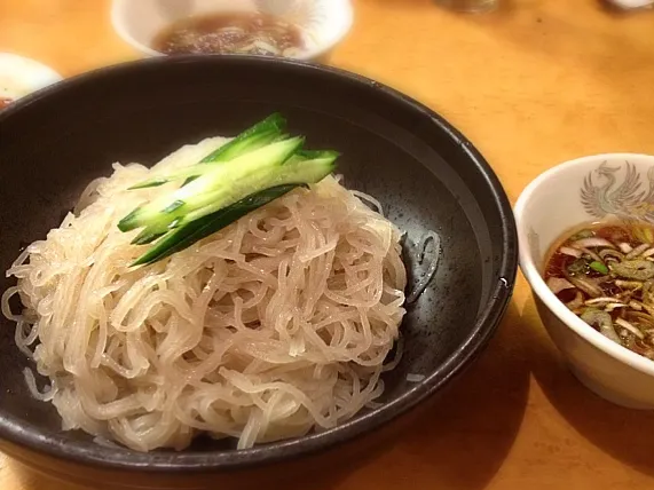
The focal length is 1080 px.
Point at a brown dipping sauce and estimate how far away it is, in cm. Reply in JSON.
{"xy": [229, 34], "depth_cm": 61.5}
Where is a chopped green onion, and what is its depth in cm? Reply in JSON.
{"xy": [633, 269], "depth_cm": 47.7}
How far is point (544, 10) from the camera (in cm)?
70.7
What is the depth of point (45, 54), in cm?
63.0
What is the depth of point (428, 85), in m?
0.631
